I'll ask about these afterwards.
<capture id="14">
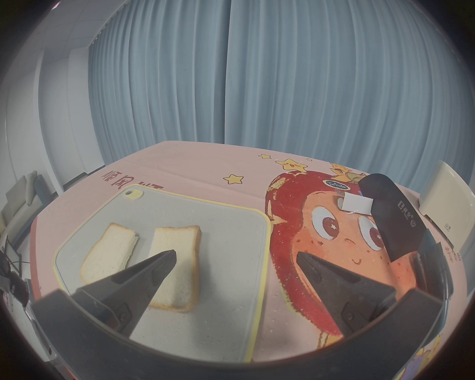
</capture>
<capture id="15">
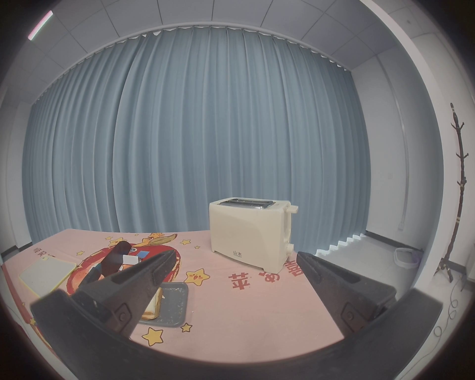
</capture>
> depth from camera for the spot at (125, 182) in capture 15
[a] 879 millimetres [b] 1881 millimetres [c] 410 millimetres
a
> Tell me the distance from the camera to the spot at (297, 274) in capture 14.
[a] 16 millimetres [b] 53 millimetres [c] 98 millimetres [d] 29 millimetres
c
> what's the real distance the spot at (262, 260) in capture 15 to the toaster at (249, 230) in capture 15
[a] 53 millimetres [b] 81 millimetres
b
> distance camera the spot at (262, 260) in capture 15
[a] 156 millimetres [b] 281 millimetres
b
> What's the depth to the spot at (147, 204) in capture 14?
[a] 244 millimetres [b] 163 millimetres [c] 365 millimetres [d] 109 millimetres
b
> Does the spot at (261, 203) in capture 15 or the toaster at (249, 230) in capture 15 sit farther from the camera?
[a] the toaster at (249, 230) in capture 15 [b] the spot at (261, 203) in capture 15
b
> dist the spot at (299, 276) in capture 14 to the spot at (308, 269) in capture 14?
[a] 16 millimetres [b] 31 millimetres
b
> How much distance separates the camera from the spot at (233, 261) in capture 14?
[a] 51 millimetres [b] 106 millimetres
b
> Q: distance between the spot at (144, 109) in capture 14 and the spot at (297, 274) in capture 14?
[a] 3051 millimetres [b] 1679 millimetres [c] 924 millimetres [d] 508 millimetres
b
